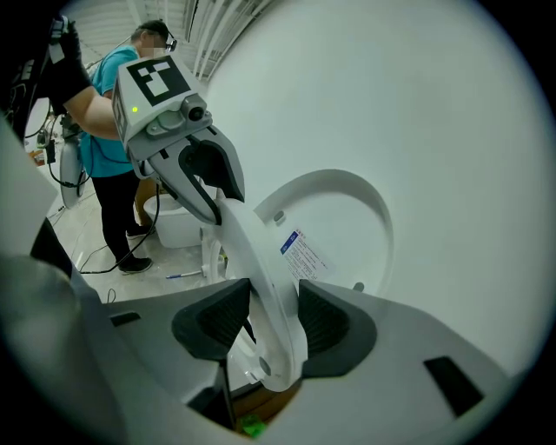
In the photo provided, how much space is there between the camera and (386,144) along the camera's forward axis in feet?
0.710

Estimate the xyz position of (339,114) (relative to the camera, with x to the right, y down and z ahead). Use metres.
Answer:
(0.175, -0.290, 0.291)

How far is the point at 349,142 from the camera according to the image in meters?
0.279

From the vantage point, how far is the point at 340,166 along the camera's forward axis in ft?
0.967

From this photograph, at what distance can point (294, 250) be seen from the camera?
0.346 meters

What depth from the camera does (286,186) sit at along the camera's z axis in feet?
1.093

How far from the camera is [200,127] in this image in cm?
12.7

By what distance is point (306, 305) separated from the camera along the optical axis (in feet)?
0.262

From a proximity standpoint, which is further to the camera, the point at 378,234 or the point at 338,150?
the point at 338,150

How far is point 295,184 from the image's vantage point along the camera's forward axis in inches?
12.81

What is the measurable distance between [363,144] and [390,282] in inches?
11.67

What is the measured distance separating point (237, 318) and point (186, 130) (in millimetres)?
187

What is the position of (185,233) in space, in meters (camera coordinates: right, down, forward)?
(-0.806, 0.134, 1.028)

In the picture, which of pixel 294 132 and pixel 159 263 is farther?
pixel 159 263

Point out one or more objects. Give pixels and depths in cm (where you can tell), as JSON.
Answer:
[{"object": "teal shirt", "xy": [99, 149]}, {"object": "blue pen", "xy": [188, 275], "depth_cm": 89.5}]

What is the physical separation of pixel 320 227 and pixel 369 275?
15.0 cm

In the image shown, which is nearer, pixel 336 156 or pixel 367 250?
pixel 367 250

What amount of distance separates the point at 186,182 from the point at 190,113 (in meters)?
0.078
